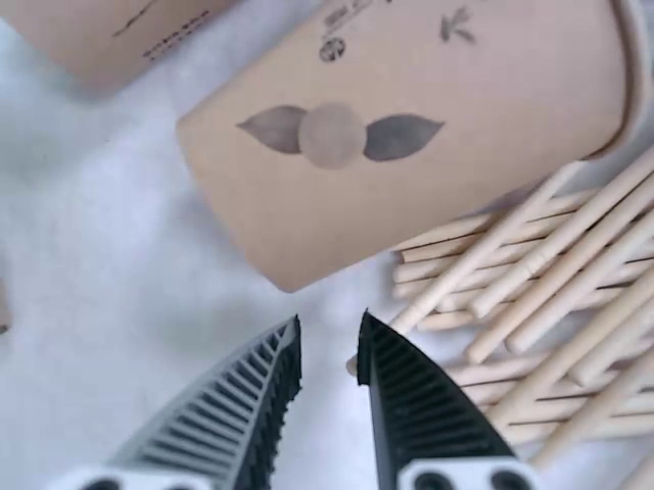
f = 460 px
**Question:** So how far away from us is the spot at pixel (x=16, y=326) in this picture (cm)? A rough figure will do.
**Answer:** 15 centimeters from the camera.

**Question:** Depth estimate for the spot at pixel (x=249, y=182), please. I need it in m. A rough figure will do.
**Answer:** Close to 0.11 meters.

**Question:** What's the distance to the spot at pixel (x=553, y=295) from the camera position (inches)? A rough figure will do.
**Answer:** It's about 5 inches away.

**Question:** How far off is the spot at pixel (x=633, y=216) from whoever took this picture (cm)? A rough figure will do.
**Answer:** Close to 14 centimeters.

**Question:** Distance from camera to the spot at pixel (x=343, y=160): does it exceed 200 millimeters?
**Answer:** No.

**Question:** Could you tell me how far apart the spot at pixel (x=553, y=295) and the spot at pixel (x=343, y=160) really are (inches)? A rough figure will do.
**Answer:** Just about 3 inches.

